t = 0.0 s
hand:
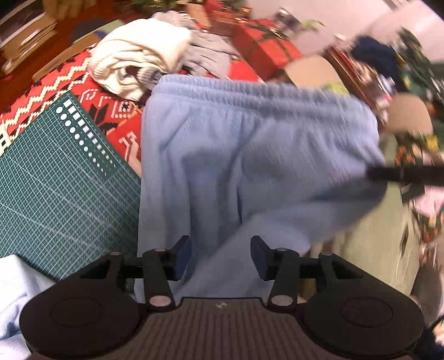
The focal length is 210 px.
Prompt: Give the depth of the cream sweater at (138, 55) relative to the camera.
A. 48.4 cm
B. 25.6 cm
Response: B.

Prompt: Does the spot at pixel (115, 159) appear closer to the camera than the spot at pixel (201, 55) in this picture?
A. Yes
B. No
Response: A.

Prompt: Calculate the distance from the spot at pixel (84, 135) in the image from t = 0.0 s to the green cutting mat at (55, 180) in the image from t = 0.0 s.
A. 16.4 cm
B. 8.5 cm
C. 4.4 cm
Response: B.

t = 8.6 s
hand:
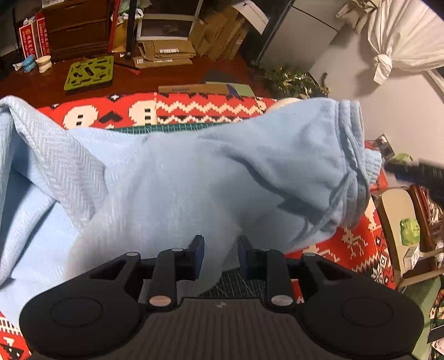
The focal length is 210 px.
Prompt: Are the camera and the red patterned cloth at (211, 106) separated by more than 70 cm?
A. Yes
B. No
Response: B.

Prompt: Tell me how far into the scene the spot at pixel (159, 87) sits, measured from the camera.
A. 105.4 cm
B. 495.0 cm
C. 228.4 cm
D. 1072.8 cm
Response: A.

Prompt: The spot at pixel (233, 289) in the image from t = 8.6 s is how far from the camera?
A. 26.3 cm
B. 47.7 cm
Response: A.

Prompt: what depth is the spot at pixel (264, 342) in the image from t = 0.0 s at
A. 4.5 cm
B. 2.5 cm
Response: A.

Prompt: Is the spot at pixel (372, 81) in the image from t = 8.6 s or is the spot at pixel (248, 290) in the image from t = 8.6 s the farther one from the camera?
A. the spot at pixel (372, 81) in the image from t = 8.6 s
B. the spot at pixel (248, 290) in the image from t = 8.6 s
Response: A.

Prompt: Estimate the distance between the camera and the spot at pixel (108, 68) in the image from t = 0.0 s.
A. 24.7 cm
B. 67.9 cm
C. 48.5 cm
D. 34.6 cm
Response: A.

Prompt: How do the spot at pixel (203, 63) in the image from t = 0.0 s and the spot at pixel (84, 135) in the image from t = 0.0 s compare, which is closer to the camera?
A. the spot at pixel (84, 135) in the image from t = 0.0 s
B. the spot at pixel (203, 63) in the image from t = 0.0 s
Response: A.

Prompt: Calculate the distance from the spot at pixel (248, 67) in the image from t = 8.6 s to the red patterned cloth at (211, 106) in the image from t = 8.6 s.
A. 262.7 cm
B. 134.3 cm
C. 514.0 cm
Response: B.

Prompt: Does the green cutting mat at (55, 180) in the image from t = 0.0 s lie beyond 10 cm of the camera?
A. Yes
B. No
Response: A.

